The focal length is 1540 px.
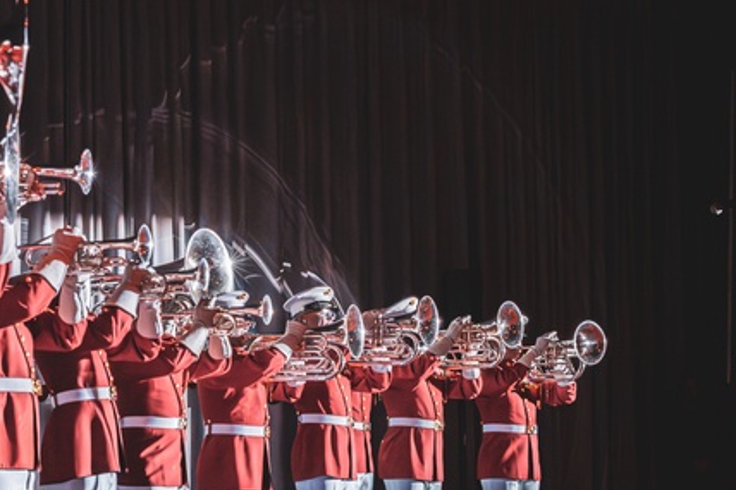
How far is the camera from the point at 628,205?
1426 centimetres

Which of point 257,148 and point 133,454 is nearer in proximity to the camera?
point 133,454

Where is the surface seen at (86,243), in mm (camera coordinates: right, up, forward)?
(-1014, 6, 5524)

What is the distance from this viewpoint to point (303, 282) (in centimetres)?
1081

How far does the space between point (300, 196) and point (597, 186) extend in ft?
12.8

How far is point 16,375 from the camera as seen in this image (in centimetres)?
528

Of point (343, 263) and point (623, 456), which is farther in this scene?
point (623, 456)

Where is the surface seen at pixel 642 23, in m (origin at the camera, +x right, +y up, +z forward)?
(2.56, 2.08, 14.66)

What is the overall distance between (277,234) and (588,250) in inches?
157

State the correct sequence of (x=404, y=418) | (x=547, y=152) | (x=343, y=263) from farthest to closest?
1. (x=547, y=152)
2. (x=343, y=263)
3. (x=404, y=418)

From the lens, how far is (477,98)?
12707mm

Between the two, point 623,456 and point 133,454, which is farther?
point 623,456

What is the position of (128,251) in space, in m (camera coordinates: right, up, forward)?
(-0.90, -0.03, 5.76)

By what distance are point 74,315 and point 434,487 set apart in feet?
13.8

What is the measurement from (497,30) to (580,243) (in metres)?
2.03

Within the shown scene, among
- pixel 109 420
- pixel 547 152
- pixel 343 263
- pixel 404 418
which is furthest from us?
pixel 547 152

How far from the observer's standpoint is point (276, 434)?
34.8 ft

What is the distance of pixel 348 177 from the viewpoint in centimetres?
1137

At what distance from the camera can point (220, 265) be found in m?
6.91

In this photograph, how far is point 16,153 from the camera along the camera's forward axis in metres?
4.26

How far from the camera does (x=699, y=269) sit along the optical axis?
14856 millimetres

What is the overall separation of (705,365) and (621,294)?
4.55ft

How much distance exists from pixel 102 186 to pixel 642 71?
22.2 feet
